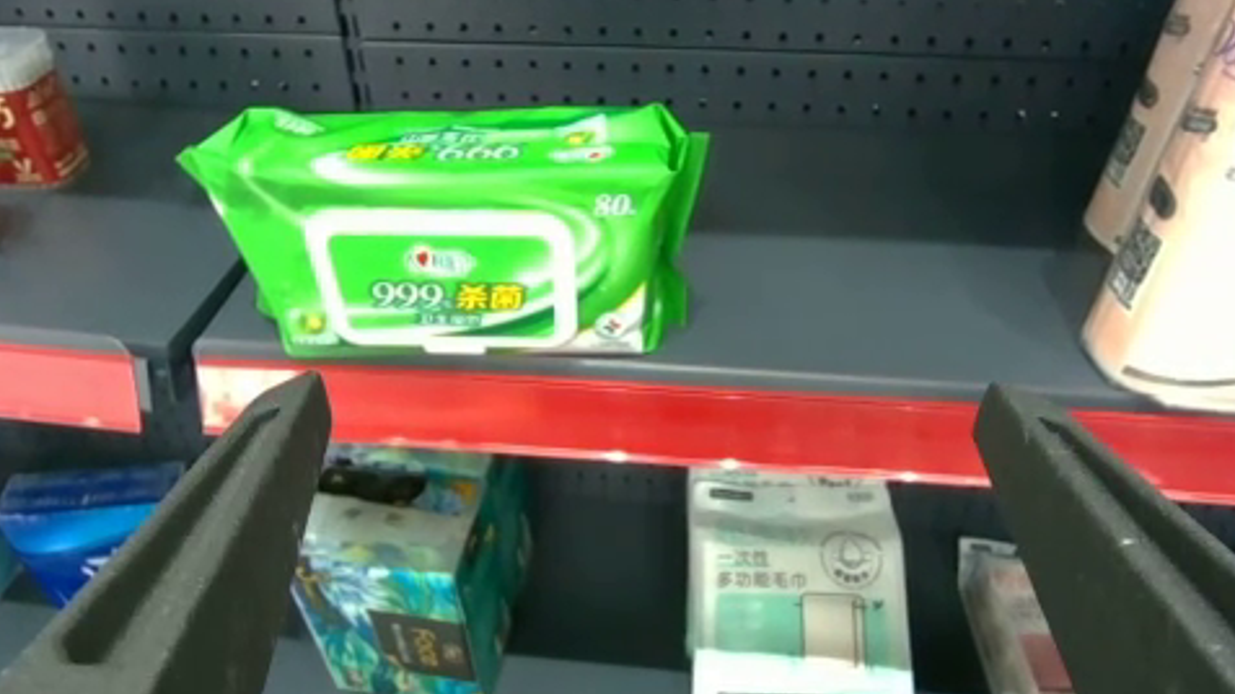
Q1. 23 cm wide hole, the green wipes pack near (467, 234) pass or not
A1. yes

Q2. Please tell me how long the green wipes pack near (467, 234) is. In centimeters, please. Leave out the unit.
A2. 19

Q3. Give me the range from the camera to the green wipes pack near (467, 234). In centimeters, please. Leave out the unit.
A3. 35

